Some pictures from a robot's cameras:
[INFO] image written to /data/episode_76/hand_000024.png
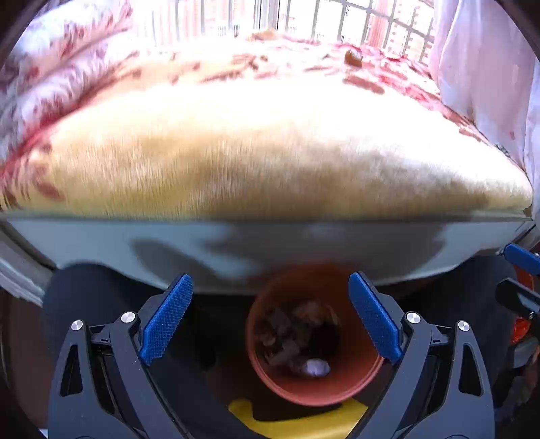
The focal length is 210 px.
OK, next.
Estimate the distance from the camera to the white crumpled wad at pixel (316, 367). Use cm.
34.0 centimetres.
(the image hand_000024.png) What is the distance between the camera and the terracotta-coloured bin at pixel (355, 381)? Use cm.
24.5 centimetres.
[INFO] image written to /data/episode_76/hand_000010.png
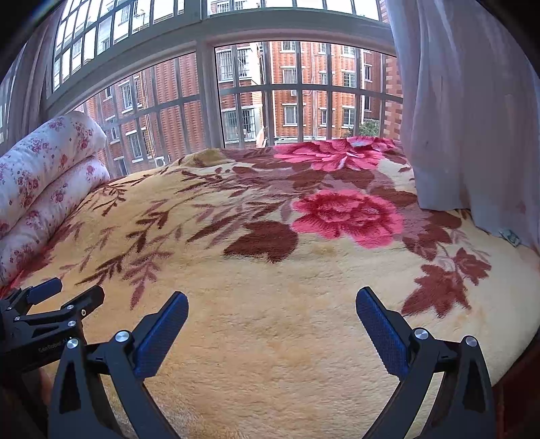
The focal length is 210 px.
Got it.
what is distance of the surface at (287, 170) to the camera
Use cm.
49.2 centimetres.
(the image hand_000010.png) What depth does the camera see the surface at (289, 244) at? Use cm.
29.2 centimetres.
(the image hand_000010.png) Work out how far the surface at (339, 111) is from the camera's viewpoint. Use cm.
64.0 centimetres.
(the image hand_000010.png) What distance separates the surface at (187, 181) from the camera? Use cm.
48.8 centimetres.
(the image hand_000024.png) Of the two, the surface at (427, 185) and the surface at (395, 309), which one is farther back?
The surface at (427, 185).
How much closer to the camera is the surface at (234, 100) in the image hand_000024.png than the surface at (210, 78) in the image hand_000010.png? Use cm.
32.3 centimetres.
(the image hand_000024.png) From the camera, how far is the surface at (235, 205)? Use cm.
13.9 centimetres.
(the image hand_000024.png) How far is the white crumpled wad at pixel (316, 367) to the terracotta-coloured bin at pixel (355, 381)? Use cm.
11.1 centimetres.
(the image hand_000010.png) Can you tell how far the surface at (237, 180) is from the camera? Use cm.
46.8 centimetres.
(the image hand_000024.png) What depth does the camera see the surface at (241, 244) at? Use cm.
26.9 centimetres.
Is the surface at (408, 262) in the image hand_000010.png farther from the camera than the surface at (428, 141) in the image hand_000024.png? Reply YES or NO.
YES.
